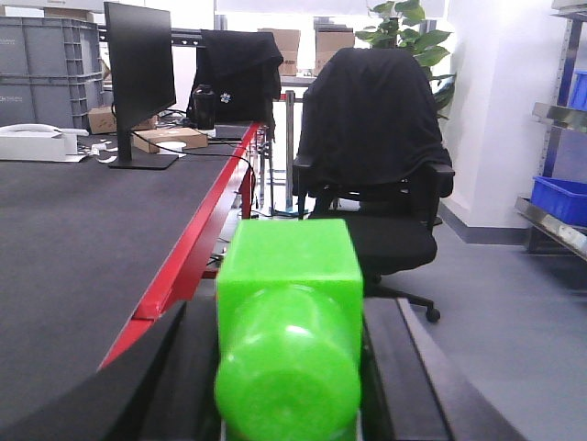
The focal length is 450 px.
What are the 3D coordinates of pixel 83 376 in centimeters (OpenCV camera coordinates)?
(-22.3, 19.7, 51.2)

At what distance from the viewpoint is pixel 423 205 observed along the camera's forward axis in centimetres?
191.8

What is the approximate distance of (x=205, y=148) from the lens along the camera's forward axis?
1.67m

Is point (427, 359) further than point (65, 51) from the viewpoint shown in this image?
No

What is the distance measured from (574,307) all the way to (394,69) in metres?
1.39

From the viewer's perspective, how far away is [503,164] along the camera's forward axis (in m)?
2.61

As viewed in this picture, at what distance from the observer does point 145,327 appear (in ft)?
1.96

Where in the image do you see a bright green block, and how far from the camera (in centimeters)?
[288,266], 9.3 centimeters

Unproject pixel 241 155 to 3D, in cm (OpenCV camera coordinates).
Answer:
(-14.4, -15.6, 158.4)

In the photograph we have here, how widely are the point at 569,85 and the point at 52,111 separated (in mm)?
2490

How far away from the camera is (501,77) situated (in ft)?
8.10

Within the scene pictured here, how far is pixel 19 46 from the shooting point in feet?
5.77

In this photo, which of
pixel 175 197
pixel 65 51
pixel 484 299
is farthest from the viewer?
pixel 484 299

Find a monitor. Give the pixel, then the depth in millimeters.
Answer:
(138, 79), 1276 millimeters

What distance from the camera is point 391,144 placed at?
193.3cm

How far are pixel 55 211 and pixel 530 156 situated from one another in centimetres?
247.9

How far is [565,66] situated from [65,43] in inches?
93.73

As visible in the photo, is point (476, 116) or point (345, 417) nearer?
point (345, 417)

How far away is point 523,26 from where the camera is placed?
238.6cm
